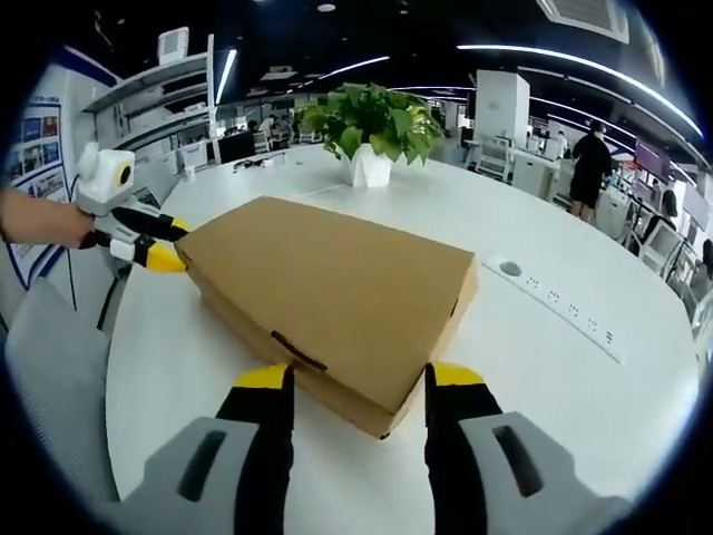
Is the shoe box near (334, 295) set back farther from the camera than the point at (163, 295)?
no

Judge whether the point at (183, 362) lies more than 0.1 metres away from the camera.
yes

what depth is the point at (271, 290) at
Looks like 14.9 centimetres.

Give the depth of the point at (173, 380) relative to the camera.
Looks like 16.8 centimetres.

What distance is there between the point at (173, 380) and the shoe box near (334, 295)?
Close to 21.1 centimetres.

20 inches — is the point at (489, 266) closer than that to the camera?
yes

